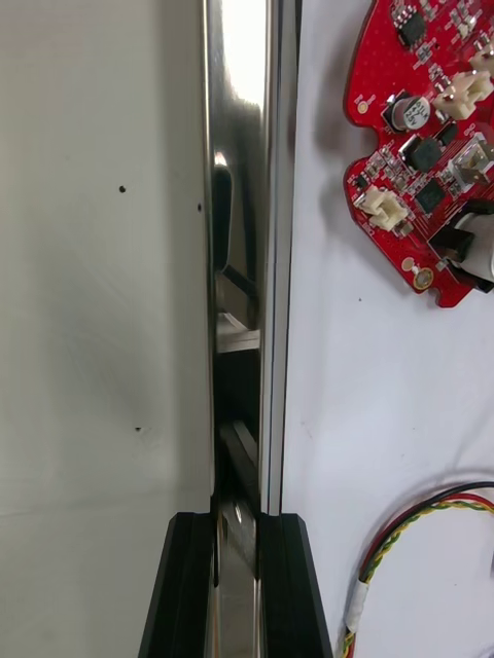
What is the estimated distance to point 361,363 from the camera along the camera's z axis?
0.389ft

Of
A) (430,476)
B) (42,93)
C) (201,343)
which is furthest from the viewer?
(430,476)

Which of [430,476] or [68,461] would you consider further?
[430,476]

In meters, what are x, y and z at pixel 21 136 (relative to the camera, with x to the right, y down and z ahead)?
(-0.048, -0.042, 0.088)

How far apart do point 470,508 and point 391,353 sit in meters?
0.07

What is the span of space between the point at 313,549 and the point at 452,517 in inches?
2.05

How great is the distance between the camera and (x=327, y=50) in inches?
3.57

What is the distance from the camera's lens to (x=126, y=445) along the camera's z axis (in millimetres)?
115

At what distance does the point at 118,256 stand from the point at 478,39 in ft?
0.33

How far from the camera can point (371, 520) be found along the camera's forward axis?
13.7 centimetres

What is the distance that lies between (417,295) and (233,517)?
79 millimetres

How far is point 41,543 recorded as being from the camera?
0.399ft

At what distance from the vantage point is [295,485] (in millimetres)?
129

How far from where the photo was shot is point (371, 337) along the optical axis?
0.382 ft

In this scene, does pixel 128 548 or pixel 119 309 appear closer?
pixel 119 309

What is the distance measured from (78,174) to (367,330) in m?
0.09

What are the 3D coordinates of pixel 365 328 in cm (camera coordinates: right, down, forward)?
(3.6, 0.0, 11.5)

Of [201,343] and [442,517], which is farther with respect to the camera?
[442,517]

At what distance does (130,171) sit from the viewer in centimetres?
9.3

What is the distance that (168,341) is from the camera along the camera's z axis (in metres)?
0.11

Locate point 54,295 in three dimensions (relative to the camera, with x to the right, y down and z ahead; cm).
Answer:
(-4.5, -0.8, 9.9)

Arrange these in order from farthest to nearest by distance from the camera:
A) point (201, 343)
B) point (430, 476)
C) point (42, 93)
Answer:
point (430, 476) → point (201, 343) → point (42, 93)

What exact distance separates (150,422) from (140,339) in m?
0.03
